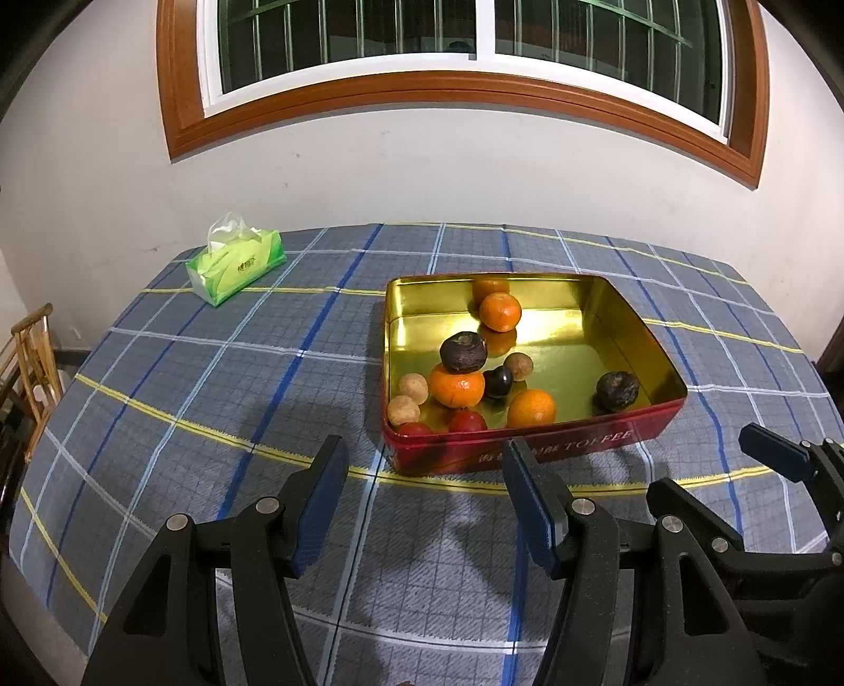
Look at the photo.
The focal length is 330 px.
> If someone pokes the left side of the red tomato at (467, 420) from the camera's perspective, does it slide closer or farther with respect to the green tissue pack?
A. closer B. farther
B
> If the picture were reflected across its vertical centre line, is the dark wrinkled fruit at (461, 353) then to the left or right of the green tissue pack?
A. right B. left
B
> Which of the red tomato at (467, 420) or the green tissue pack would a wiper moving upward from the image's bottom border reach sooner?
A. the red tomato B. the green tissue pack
A
